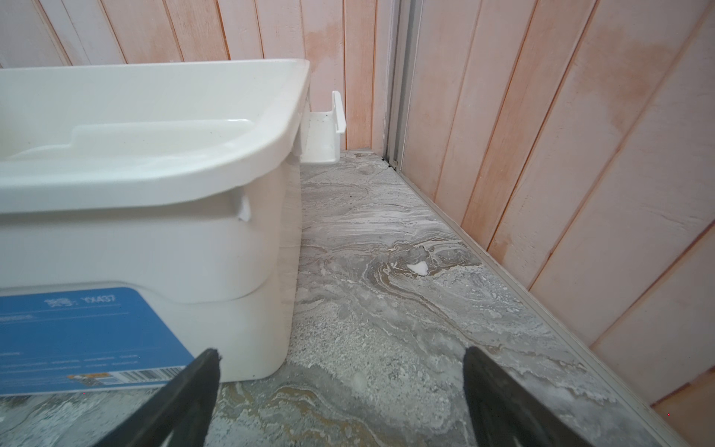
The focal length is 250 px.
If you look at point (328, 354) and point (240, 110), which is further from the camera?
point (240, 110)

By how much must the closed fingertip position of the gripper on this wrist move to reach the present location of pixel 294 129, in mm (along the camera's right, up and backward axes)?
(-18, 85, -9)

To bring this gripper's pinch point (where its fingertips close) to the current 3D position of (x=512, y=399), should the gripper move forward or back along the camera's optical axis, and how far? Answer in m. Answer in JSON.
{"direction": "back", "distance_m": 0.027}

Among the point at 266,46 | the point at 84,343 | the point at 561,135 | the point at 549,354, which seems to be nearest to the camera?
the point at 84,343

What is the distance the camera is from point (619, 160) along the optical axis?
20.6 centimetres

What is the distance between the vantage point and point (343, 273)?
0.26 m

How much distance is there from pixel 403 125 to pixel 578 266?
0.34 meters

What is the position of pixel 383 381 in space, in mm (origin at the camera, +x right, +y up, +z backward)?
(32, -113, -184)

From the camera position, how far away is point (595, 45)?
207 millimetres

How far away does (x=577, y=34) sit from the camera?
0.712ft

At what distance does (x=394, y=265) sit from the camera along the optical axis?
270mm

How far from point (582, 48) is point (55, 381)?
47.9 centimetres

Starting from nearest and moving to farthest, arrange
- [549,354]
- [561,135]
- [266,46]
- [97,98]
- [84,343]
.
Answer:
1. [84,343]
2. [549,354]
3. [561,135]
4. [97,98]
5. [266,46]

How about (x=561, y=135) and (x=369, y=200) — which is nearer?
(x=561, y=135)

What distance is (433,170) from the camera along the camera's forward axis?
1.439 ft

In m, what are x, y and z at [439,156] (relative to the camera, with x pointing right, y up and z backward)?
(0.166, 0.098, -0.416)

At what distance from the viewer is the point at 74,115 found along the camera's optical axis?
0.27 meters

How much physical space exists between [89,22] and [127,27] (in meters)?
0.04

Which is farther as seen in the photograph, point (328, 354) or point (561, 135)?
point (561, 135)

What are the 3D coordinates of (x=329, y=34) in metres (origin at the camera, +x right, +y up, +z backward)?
(-0.016, 0.282, -0.406)

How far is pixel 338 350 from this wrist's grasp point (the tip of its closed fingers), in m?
0.12

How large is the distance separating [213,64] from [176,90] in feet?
0.16

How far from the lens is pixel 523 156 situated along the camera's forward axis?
281 mm

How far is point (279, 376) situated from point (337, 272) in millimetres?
104

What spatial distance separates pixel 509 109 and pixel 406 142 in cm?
22.1

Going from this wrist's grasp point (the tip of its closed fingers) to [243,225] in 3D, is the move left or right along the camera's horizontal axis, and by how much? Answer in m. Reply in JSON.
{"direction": "left", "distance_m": 0.042}

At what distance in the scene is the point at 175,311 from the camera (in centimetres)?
13.3
